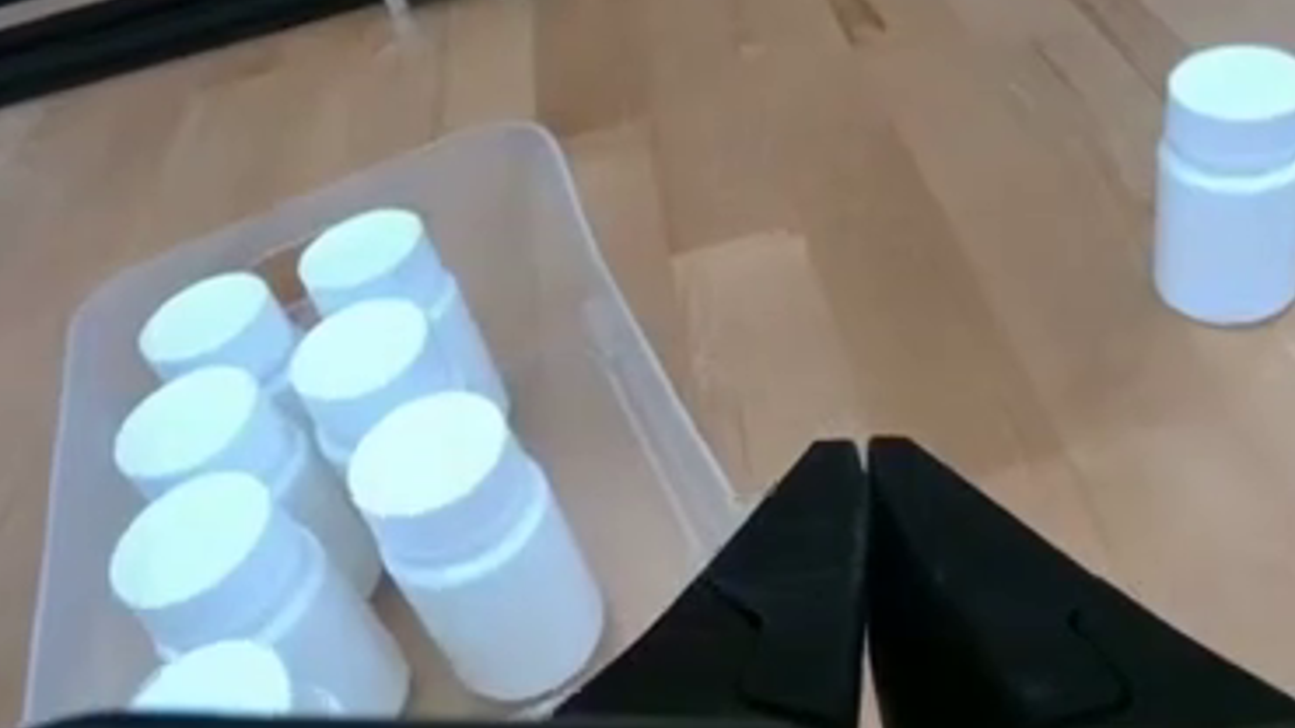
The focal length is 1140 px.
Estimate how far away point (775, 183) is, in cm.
42.8
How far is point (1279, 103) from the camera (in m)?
0.284
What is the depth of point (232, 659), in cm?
21.2
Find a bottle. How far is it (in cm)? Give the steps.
Position in the image: (1237, 152)
Opposite edges: (1225, 325), (1247, 45)
Size in the image = √((1247 - 1225)² + (325 - 45)²) = 281 px
True size ≈ 7.8 cm
Distance from the camera = focal length · true size / size in the image = 1140 · 7.8 / 281 = 31.6 cm
